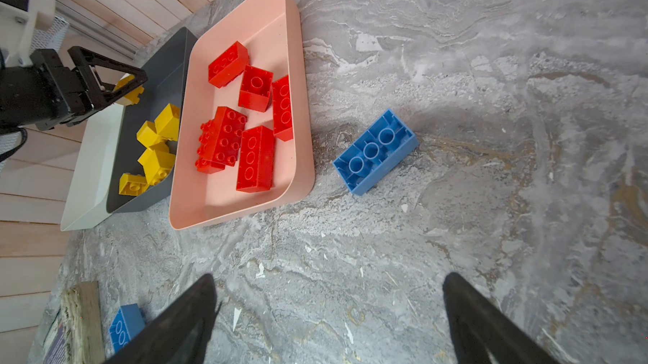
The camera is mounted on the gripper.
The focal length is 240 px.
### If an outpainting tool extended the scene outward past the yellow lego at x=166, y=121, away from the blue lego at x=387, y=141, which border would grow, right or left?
Left

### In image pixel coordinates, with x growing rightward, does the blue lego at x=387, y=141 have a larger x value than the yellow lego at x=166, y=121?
Yes

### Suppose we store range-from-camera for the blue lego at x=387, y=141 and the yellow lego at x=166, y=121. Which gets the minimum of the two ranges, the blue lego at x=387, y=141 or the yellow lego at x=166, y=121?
The blue lego

